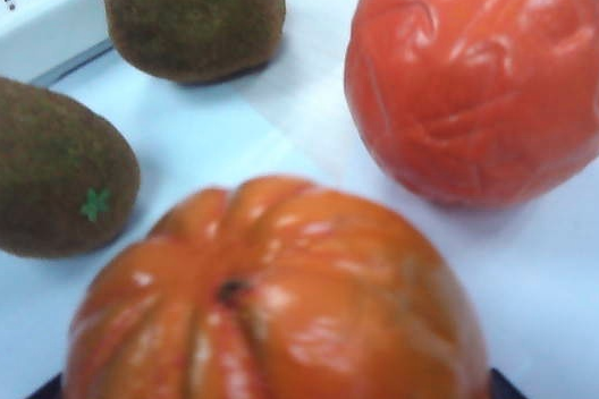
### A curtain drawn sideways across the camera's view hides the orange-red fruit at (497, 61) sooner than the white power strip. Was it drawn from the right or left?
Right

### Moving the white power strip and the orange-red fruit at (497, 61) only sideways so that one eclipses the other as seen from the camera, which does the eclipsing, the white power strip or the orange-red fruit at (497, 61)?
The orange-red fruit

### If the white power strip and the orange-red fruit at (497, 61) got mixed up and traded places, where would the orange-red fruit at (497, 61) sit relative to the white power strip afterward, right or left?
Left

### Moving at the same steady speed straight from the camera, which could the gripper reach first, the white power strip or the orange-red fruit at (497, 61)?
The orange-red fruit

